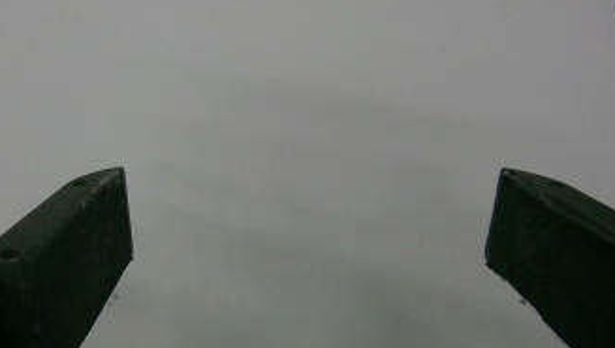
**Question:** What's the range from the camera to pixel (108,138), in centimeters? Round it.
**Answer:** It's 15 centimeters away.

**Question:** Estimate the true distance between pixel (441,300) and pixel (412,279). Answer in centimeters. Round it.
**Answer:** Somewhere around 1 centimeter.

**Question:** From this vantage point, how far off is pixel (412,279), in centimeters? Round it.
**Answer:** I'd estimate 13 centimeters.

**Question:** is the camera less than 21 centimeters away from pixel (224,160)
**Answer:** yes

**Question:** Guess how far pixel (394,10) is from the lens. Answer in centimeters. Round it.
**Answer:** Depth: 21 centimeters.

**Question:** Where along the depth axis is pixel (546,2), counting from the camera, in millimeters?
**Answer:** The depth is 219 millimeters.

